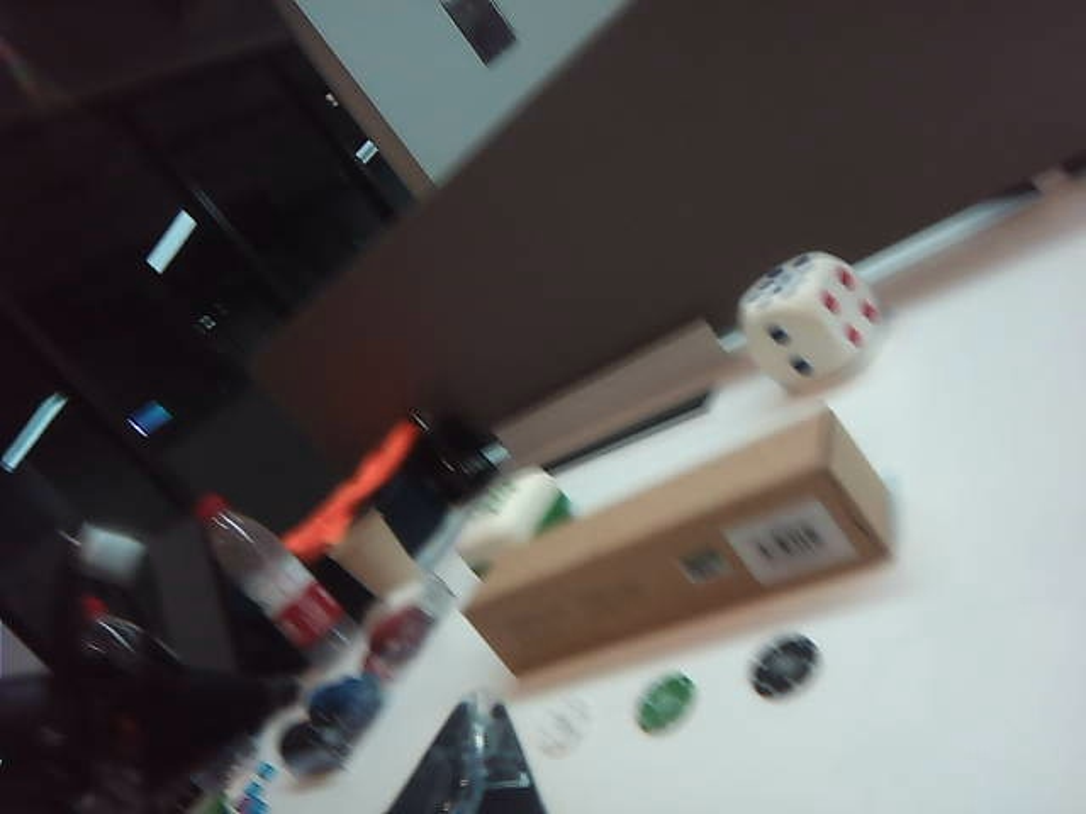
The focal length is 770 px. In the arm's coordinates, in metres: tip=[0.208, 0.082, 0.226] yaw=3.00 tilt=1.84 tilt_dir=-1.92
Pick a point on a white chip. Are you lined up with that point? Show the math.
White chip: pixel (567, 721)
Where the gripper would land if lowered vertically: below the picture
Offset right in the picture ≈ -0.129 m
Offset up in the picture ≈ 0.347 m
Picture right, in the arm's axes = (cos(yaw), sin(yaw)) = (cos(3.00), sin(3.00)) = (-0.990, 0.141)
Picture up, in the arm's axes = (-sin(yaw), cos(yaw)) = (-0.141, -0.990)
Move = offset right × picture right + offset up × picture up = -0.129 × (-0.990, 0.141) + 0.347 × (-0.141, -0.990) = (0.079, -0.362) m
Goal = tip + move = (0.208, 0.082) + (0.079, -0.362) = (0.287, -0.280) m
Distance to move = √(0.079² + (-0.362)²) = 0.371 m
Lined up (within 0.02 m)? 0.371 ≥ 0.02, so no
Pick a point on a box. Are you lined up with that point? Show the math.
Box: pixel (679, 560)
Where the gripper would land if lowered vertically: below the picture
Offset right in the picture ≈ -0.013 m
Offset up in the picture ≈ 0.351 m
Picture right, in the arm's axes = (cos(yaw), sin(yaw)) = (cos(3.00), sin(3.00)) = (-0.990, 0.141)
Picture up, in the arm's axes = (-sin(yaw), cos(yaw)) = (-0.141, -0.990)
Move = offset right × picture right + offset up × picture up = -0.013 × (-0.990, 0.141) + 0.351 × (-0.141, -0.990) = (-0.037, -0.349) m
Goal = tip + move = (0.208, 0.082) + (-0.037, -0.349) = (0.171, -0.267) m
Distance to move = √((-0.037)² + (-0.349)²) = 0.351 m
Lined up (within 0.02 m)? 0.351 ≥ 0.02, so no
